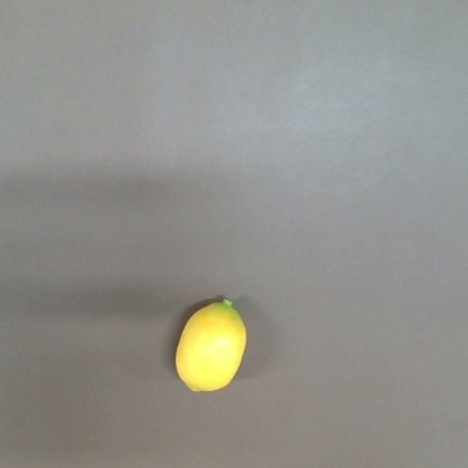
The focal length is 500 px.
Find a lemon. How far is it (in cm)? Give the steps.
Pixel: (210, 348)
Endpoints: (210, 303), (210, 391)
Span in pixels = 391 − 303 = 88 px
True span ≈ 8.2 cm
Depth = focal length × true span ÷ span in pixels = 500 × 8.2 ÷ 88 = 46.6 cm
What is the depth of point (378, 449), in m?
0.533
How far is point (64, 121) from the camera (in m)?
0.441
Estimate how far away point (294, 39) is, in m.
0.416
